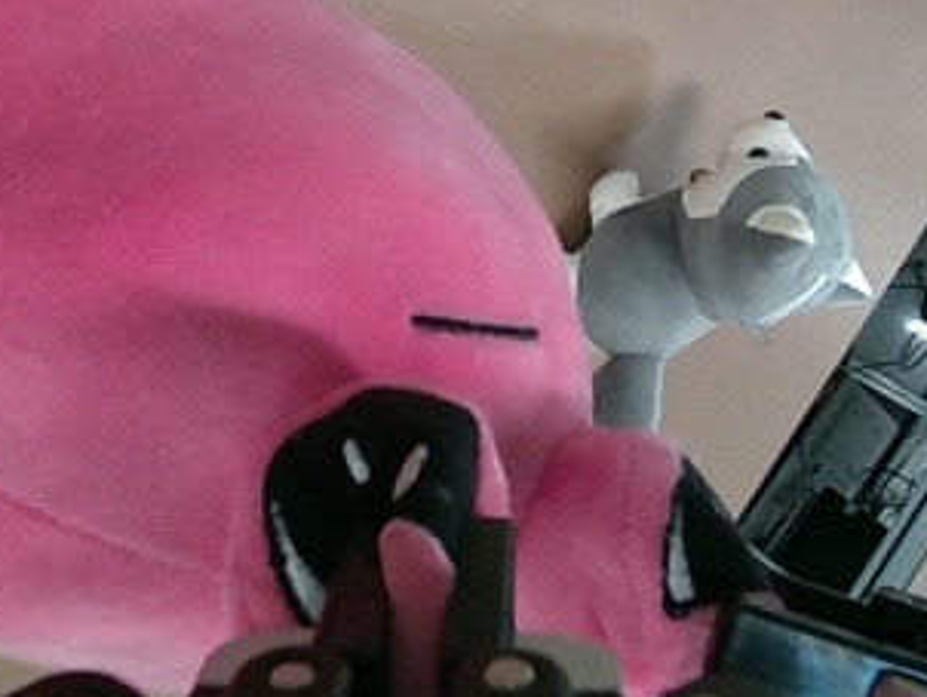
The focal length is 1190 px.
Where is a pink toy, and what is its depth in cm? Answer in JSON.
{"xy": [35, 259], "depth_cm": 18.2}
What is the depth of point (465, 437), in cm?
17.1
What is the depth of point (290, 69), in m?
0.20
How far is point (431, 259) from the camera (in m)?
0.20
